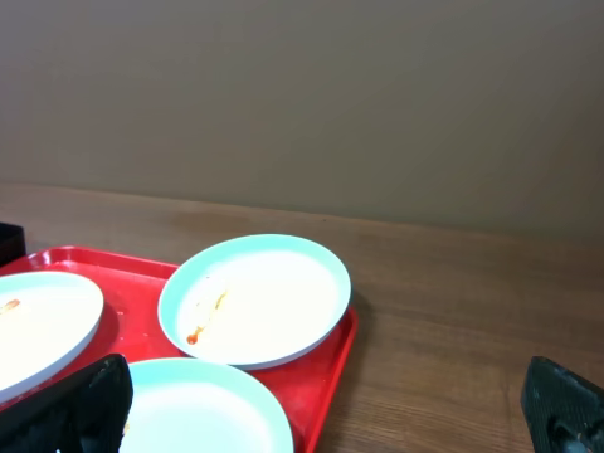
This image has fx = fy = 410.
Q1. Compare the point at <181, 298> with the point at <45, 403>: which one is closer to the camera?
A1. The point at <45, 403>

Q2. How far is the point at <233, 409> from where the picture was taken?
A2. 302 millimetres

Q3. The point at <498, 369> and the point at <366, 164>: which of them is farther from the lens?
A3. The point at <366, 164>

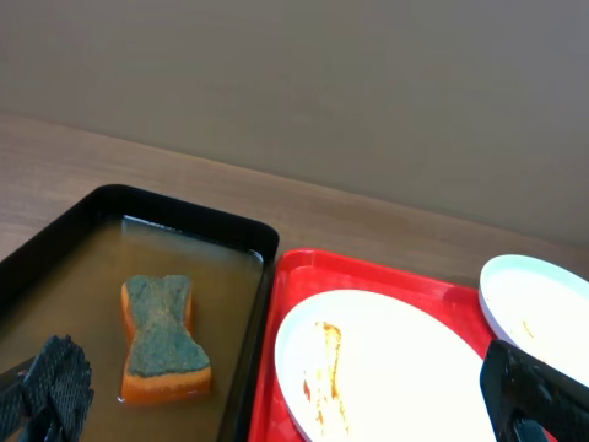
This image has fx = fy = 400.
Q4. Compare the point at <414, 97> with the point at <345, 420>: which one is closer to the camera?
A4. The point at <345, 420>

Q5. How far is the point at <33, 141> from where the picture was taken?
A5. 502 millimetres

